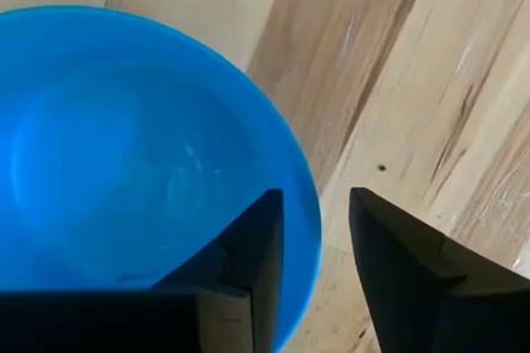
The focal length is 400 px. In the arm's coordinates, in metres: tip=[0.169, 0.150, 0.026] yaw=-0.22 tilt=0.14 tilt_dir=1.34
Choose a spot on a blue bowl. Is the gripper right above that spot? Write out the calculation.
Blue bowl: pixel (89, 142)
Where the gripper would land: (321, 197)
Gap right in the picture ≈ -0.084 m
Gap up in the picture ≈ 0.008 m
Picture right, in the arm's axes = (cos(yaw), sin(yaw)) = (cos(-0.22), sin(-0.22)) = (0.976, -0.218)
Picture up, in the arm's axes = (-sin(yaw), cos(yaw)) = (0.218, 0.976)
Move = gap right * picture right + gap up * picture up = -0.084 * (0.976, -0.218) + 0.008 * (0.218, 0.976) = (-0.080, 0.026) m
Goal = tip + move = (0.169, 0.150) + (-0.080, 0.026) = (0.089, 0.176) m
Length of the move = sqrt((-0.080)^2 + 0.026^2) = 0.084 m
Lined up (within 0.02 m)? 0.084 >= 0.02, so no
